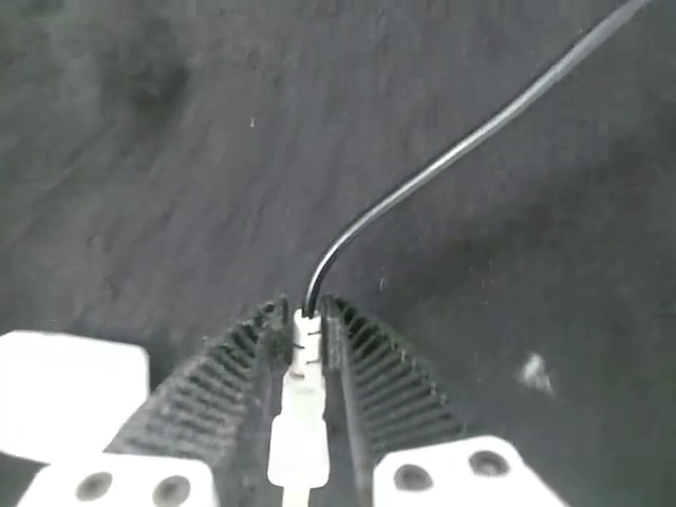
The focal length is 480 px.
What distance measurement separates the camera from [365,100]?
144 mm

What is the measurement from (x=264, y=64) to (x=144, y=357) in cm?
9.8

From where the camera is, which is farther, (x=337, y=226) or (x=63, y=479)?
(x=337, y=226)

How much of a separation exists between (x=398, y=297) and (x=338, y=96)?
2.52 inches

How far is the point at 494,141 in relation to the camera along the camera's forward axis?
0.145 metres

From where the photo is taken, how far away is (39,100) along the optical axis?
0.146m

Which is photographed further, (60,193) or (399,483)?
(60,193)

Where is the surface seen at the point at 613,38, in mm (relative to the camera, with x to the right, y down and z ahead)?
(82, -61, 141)

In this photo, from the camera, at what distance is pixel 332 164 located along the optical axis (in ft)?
0.480

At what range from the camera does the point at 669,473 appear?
0.499 feet

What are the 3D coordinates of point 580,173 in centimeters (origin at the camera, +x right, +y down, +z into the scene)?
(7.4, -2.2, 14.5)

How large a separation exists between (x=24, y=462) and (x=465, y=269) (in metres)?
0.156

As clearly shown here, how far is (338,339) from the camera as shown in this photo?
4.47 inches

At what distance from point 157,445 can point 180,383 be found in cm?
1.4

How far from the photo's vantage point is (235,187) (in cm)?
14.8

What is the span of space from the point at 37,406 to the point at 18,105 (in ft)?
0.311

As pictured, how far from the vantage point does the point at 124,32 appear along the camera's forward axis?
0.472 feet

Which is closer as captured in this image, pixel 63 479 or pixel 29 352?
pixel 63 479

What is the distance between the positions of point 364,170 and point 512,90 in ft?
0.163

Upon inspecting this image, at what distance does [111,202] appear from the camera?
149 mm

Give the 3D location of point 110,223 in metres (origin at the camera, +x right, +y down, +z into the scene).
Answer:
(-0.069, -0.007, 0.149)
